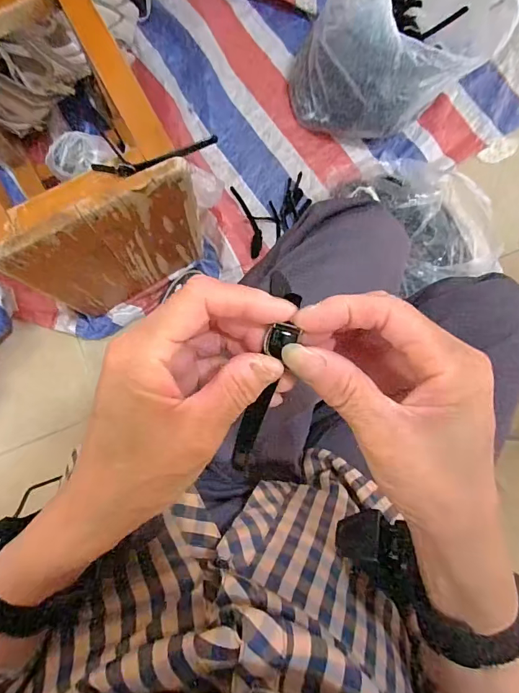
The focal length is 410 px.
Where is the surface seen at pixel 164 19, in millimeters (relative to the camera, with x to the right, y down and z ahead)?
(-176, -606, 735)

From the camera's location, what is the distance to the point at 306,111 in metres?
0.74

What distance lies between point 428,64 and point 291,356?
0.66 m

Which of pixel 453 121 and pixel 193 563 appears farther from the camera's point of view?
pixel 453 121

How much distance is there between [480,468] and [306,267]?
0.25 metres

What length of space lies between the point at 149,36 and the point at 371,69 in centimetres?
41.5

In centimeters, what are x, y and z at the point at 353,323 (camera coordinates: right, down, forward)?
(4.2, -1.1, 18.6)

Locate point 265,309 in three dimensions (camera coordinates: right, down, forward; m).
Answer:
(0.003, -0.017, 0.186)

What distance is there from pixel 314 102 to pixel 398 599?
74.1 centimetres

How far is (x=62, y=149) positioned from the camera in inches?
21.45

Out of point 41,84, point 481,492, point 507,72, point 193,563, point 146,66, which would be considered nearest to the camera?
point 481,492

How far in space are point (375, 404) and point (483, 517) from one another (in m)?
0.07

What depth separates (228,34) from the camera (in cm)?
77.1

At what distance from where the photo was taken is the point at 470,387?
17.2 centimetres

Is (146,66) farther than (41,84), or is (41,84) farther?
(146,66)

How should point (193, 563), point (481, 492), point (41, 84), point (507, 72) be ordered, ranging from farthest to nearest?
point (507, 72) → point (41, 84) → point (193, 563) → point (481, 492)

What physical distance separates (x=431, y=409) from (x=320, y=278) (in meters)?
0.22

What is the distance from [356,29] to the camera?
591mm

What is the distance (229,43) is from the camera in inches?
30.35

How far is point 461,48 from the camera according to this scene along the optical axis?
0.67 metres

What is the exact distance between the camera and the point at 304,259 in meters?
0.38

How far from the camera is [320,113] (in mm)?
717

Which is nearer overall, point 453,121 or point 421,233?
point 421,233
